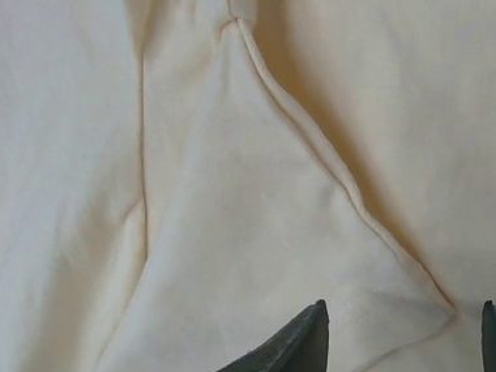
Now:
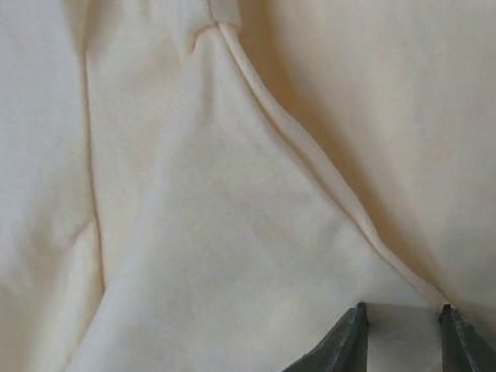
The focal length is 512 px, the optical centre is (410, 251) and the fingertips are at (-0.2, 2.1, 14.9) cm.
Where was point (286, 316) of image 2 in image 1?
[294, 275]
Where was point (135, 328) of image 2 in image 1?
[169, 289]
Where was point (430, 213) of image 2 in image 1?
[410, 180]
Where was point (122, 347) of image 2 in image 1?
[158, 309]
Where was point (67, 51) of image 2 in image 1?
[128, 55]
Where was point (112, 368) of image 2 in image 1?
[150, 330]
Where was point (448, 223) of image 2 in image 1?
[427, 189]
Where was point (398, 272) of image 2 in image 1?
[380, 236]
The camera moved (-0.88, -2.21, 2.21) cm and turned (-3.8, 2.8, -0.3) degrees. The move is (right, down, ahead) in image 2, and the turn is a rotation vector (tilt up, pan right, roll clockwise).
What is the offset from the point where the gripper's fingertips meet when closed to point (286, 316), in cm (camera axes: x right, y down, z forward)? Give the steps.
Match in image 1: (294, 275)
Lens distortion: small
Without the rotation = (294, 275) rotated by (3.8, -2.8, 0.3) degrees = (267, 240)
Disparity in y = 240 − 316 = -76 px
Pixels from centre = 240 − 251 = -11 px
Depth = (focal length × move down − pixels from centre × move ahead) ÷ disparity = (512 × (-2.21) − (-11) × 2.21) ÷ (-76) = (-1131.52 − (-24.31)) ÷ (-76) = -1107.21 ÷ (-76) = 14.6 cm
Right of the camera = (x − centre x) × depth ÷ focal length = (286 − 410) × 14.6 ÷ 512 = -3.5 cm
Down from the camera = (y − centre y) × depth ÷ focal length = (316 − 251) × 14.6 ÷ 512 = 1.9 cm
Offset = (right, down, depth) − fingertips = (-3.5, 1.9, 14.6) − (-0.2, 2.1, 14.9) = (-3.3, -0.2, -0.3) cm
Would the fingertips close on that exact spot? maybe
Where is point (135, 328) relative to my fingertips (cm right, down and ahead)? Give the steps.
Match in image 1: (169, 289)
Lens distortion: small
Without the rotation = (169, 289) rotated by (3.8, -2.8, 0.3) degrees = (138, 254)
Disparity in y = 254 − 328 = -74 px
Pixels from centre = 254 − 251 = 3 px
Depth = (focal length × move down − pixels from centre × move ahead) ÷ disparity = (512 × (-2.21) − 3 × 2.21) ÷ (-74) = (-1131.52 − 6.63) ÷ (-74) = -1138.15 ÷ (-74) = 15.4 cm
Right of the camera = (x − centre x) × depth ÷ focal length = (135 − 410) × 15.4 ÷ 512 = -8.3 cm
Down from the camera = (y − centre y) × depth ÷ focal length = (328 − 251) × 15.4 ÷ 512 = 2.3 cm
Offset = (right, down, depth) − fingertips = (-8.3, 2.3, 15.4) − (-0.2, 2.1, 14.9) = (-8.1, 0.2, 0.5) cm
Would the fingertips close on that exact spot? no
